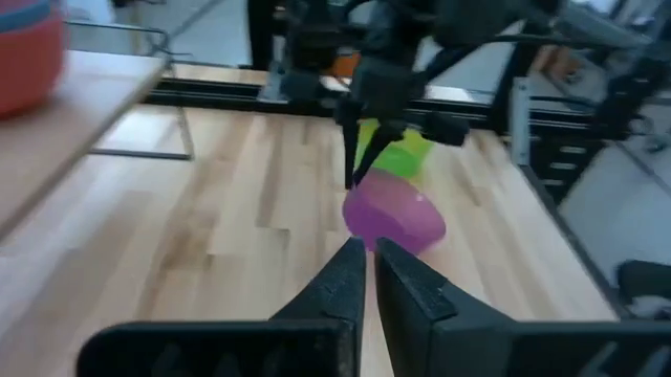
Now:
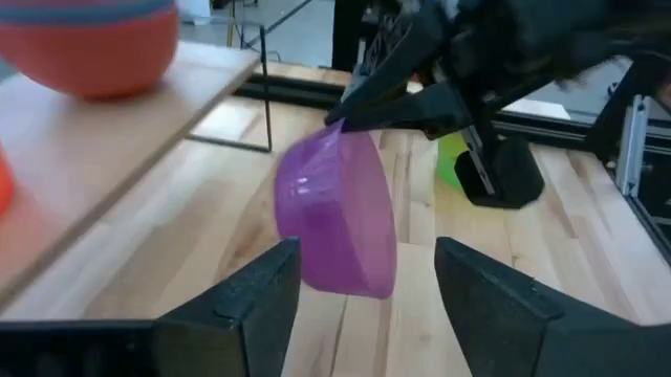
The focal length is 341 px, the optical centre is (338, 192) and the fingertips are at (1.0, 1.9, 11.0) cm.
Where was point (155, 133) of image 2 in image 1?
[53, 152]
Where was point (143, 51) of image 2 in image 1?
[25, 65]
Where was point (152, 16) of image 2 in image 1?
[33, 28]
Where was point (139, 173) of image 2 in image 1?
[36, 198]
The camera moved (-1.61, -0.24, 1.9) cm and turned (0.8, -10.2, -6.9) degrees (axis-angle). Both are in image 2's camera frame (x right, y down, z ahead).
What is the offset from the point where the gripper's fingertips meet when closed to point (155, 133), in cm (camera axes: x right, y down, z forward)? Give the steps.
Same point in image 1: (53, 152)
Lens distortion: small
Without the rotation = (53, 152) rotated by (-0.8, 10.2, 6.9) degrees = (149, 135)
Parallax in x = 149 - 155 = -6 px, too small to triangulate
Depth: about 27.2 cm
Right of the camera = (x - centre x) * depth / focal length = (155 - 338) * 27.2 / 341 = -14.6 cm
Down from the camera = (y - centre y) * depth / focal length = (133 - 192) * 27.2 / 341 = -4.7 cm
Offset = (right, down, depth) - fingertips = (-14.6, -4.7, 27.2) - (1.0, 1.9, 11.0) = (-15.6, -6.6, 16.2) cm
Between the fingers? no
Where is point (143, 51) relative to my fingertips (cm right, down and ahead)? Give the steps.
Same point in image 1: (25, 65)
Lens distortion: small
Without the rotation = (25, 65) rotated by (-0.8, 10.2, 6.9) degrees = (137, 57)
Parallax in x = 137 - 143 = -6 px, too small to triangulate
Depth: about 27.3 cm
Right of the camera: about -15.8 cm
Down from the camera: about -11.4 cm
Offset = (right, down, depth) - fingertips = (-15.8, -11.4, 27.3) - (1.0, 1.9, 11.0) = (-16.8, -13.3, 16.3) cm
Between the fingers? no
